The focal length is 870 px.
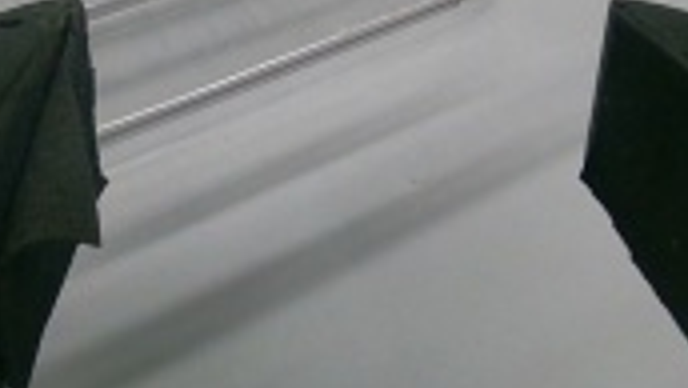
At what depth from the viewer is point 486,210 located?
17.0cm

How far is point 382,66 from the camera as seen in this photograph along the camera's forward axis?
0.597ft

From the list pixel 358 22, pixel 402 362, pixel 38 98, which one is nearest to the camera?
pixel 38 98

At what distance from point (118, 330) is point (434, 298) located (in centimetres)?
5.5

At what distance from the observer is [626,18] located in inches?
3.91

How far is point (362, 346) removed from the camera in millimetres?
151

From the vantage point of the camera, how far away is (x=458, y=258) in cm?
16.3

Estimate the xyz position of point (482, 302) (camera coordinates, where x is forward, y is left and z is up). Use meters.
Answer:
(0.160, -0.025, -0.019)

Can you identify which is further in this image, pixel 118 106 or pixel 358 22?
pixel 358 22

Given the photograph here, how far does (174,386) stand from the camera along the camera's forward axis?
0.140 meters

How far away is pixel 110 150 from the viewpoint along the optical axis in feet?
0.518

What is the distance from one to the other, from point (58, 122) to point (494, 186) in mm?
102

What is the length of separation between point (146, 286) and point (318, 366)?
32 millimetres

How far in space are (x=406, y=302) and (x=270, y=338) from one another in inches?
1.00

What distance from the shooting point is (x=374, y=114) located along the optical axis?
176 mm

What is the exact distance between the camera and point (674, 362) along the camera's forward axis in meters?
0.163

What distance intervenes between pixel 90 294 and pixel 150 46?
53 mm

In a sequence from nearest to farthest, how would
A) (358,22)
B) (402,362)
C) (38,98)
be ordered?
(38,98)
(402,362)
(358,22)

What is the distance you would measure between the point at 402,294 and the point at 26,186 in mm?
86

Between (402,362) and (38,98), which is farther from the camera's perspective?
(402,362)

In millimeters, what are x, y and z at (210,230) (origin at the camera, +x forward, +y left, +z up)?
(155, 24, -6)

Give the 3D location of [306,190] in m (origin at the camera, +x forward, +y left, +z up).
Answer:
(0.163, 0.007, 0.001)

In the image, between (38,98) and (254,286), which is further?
(254,286)
